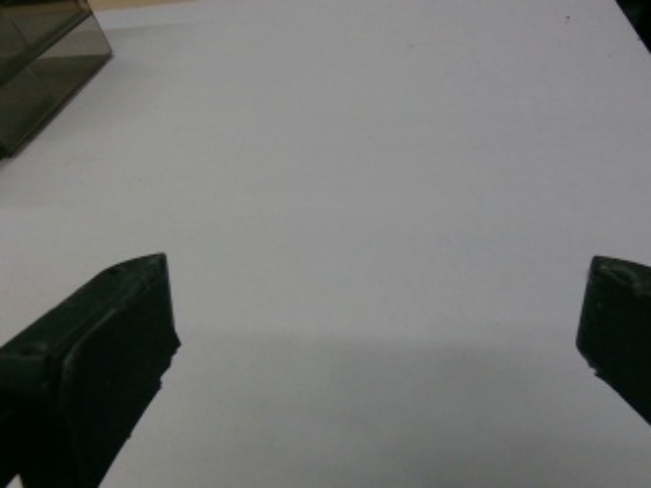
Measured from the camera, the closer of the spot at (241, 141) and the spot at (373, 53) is the spot at (241, 141).
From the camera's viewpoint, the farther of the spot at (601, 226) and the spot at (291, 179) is the spot at (291, 179).
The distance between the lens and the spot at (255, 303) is 175 mm.
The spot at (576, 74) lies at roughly 249 mm from the camera.
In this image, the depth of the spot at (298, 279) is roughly 180 mm.
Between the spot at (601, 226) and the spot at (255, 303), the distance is 142 mm.
